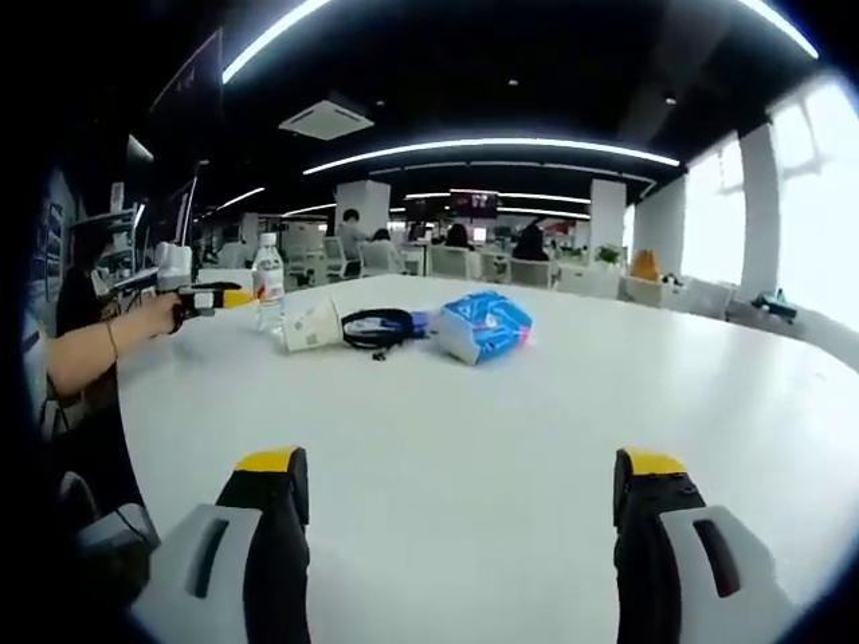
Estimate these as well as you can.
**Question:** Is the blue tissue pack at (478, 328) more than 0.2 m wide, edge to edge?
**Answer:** nope

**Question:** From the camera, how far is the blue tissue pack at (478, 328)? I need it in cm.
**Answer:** roughly 38.6 cm

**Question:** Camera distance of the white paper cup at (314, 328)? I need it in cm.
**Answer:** roughly 36.5 cm

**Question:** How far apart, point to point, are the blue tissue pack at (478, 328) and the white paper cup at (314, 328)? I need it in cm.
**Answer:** roughly 23.0 cm

